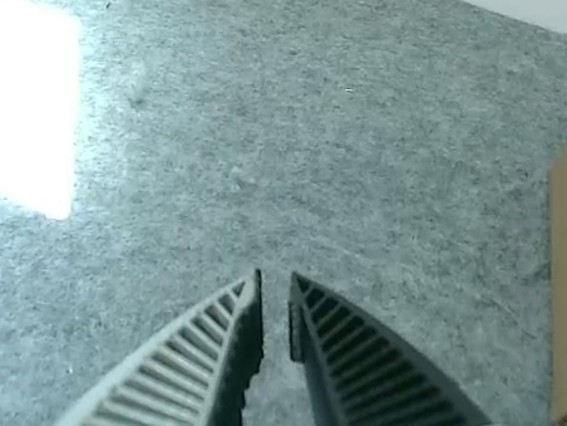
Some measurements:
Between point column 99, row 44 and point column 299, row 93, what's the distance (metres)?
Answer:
Around 0.153 metres, point to point.
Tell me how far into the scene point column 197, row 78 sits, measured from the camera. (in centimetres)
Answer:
Somewhere near 40.3 centimetres.
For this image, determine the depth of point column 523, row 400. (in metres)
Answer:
It's 0.260 metres away.
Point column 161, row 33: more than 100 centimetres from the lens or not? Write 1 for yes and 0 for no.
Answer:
0
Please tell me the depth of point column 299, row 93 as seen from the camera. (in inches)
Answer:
Looks like 15.7 inches.
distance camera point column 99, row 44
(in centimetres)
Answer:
42.4 centimetres.
